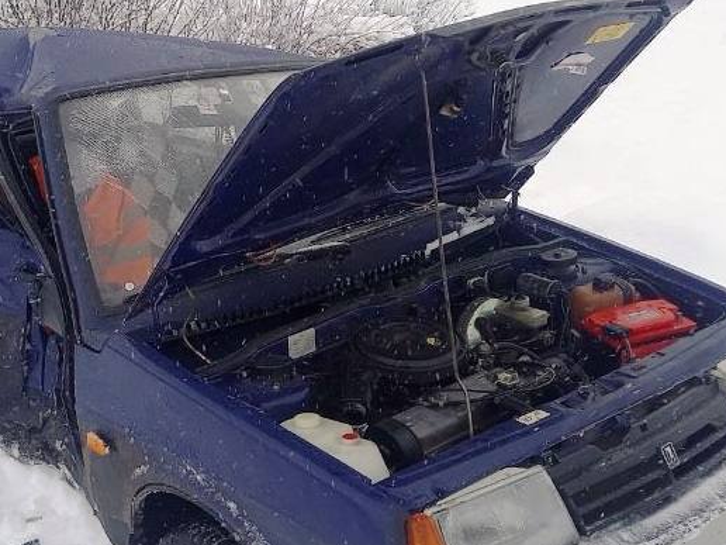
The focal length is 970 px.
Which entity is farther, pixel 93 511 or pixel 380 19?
pixel 380 19

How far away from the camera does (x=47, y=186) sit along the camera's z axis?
2.73 m

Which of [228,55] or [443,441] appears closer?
[443,441]

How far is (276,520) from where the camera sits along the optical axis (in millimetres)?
2228

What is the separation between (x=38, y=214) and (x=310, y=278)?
0.83 meters

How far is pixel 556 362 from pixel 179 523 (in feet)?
3.81

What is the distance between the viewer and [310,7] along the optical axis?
8.13 meters

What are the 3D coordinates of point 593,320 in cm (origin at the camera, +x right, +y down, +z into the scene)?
(70, 15, 301)

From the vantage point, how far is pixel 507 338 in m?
3.03

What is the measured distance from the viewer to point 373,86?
247 cm

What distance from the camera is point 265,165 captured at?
2477 millimetres

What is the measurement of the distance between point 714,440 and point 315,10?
593 centimetres

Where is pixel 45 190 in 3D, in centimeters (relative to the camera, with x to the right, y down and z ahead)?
(-91, -23, 276)

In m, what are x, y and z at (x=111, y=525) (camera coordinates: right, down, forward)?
(-0.73, 0.74, 2.78)

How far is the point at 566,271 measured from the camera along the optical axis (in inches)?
130

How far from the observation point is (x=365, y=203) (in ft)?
9.68

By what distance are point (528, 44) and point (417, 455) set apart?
4.02 ft

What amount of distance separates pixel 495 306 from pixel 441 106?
67 cm

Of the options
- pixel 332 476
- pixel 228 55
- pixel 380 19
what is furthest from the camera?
pixel 380 19

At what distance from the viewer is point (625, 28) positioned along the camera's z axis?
3029mm

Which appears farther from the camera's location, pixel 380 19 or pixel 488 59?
pixel 380 19

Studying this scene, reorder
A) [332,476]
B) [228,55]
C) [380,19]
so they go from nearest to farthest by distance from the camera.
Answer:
[332,476] → [228,55] → [380,19]

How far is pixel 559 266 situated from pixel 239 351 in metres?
1.21
